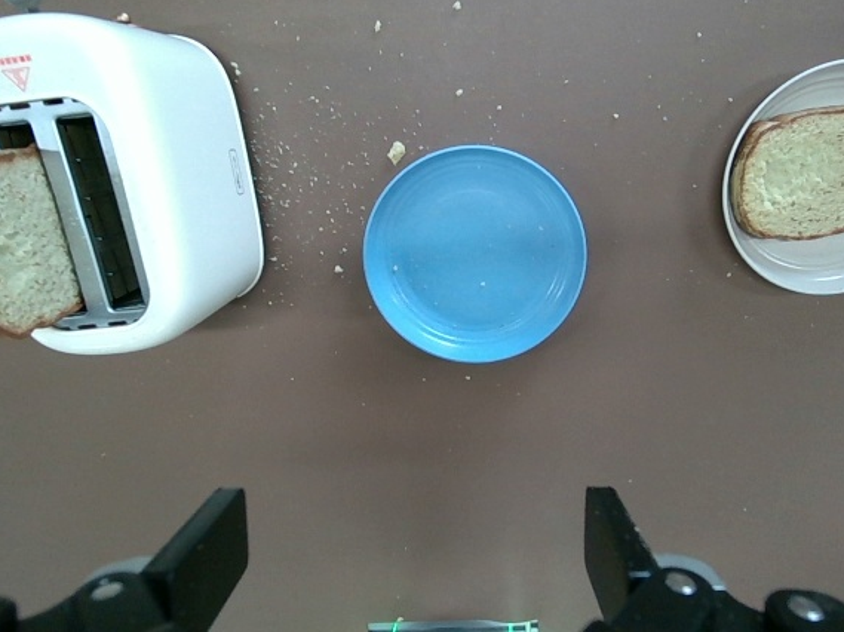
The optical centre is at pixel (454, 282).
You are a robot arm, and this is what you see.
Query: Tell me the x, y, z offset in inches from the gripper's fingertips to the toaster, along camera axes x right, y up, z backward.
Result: (-7.6, 6.6, -7.5)
